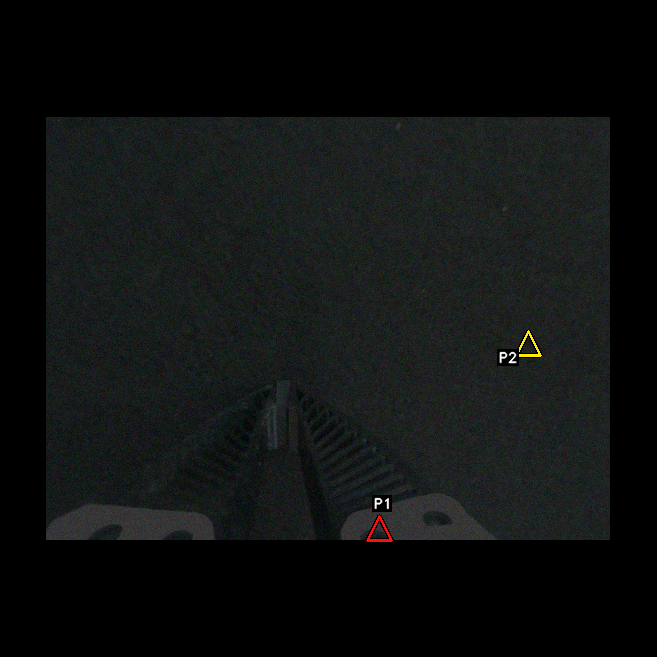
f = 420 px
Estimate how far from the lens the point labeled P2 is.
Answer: 15.3 centimeters.
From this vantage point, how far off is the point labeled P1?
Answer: 7.5 centimeters.
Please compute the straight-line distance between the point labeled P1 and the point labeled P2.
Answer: 10.6 centimeters.
